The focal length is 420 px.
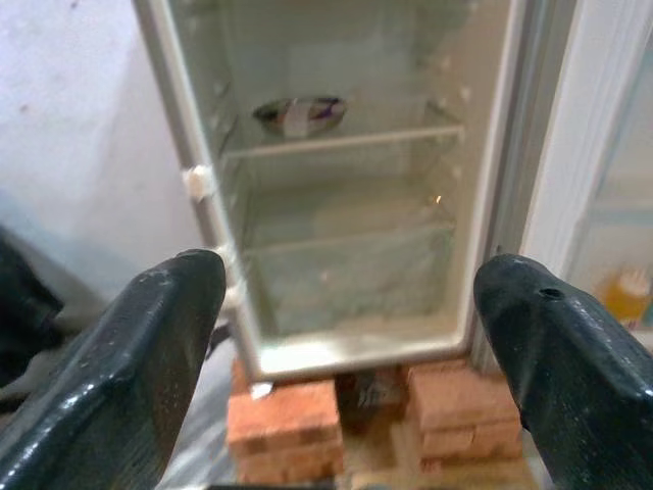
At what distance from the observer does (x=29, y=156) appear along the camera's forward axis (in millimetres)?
898

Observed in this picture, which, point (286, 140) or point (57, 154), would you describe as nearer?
point (286, 140)

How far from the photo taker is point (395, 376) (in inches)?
37.04

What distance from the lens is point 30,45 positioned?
2.613ft

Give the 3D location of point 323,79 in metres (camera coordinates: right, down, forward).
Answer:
(-0.011, -0.322, 0.814)

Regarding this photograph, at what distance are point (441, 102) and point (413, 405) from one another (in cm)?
56.2

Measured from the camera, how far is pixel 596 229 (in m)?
0.556

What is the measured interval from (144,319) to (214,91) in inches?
24.65

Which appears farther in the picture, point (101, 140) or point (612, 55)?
point (101, 140)

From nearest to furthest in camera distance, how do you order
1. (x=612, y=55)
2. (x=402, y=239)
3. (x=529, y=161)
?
(x=612, y=55), (x=529, y=161), (x=402, y=239)

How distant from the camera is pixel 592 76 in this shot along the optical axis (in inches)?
16.04

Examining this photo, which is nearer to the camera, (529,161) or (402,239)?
(529,161)

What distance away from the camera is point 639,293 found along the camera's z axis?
59.4 cm

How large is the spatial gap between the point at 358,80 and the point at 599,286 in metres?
0.554

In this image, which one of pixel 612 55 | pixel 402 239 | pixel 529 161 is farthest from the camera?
pixel 402 239

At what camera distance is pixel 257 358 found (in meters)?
0.778

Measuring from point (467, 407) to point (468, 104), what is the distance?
523mm

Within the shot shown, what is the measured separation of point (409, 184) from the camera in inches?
35.48

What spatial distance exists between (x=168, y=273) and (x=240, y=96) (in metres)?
0.795

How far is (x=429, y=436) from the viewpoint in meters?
0.776

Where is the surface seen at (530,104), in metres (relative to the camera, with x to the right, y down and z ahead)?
(0.236, -0.163, 0.487)

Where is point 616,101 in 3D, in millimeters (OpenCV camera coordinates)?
(286, -141, 413)

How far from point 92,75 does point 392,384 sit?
0.930m
